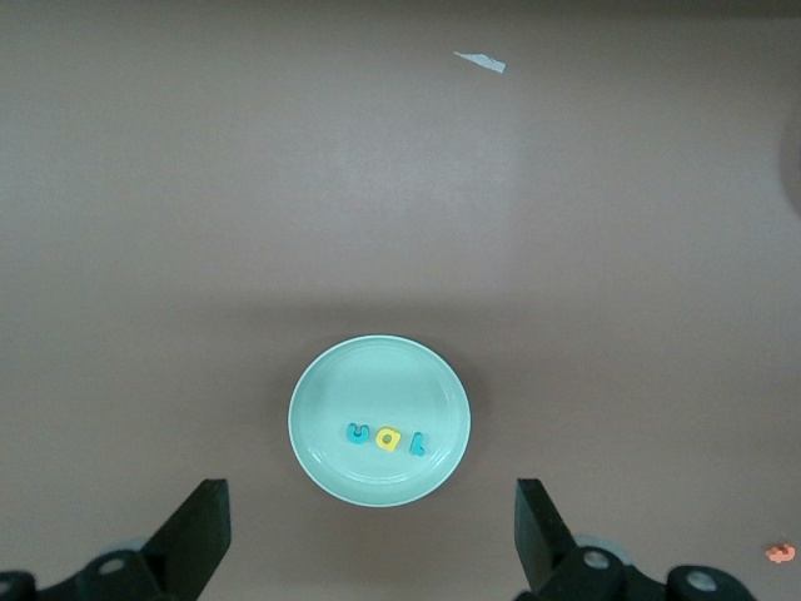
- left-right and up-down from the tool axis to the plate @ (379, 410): left by 1.8 centimetres, then down by 8.8 centimetres
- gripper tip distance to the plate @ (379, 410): 38.8 centimetres
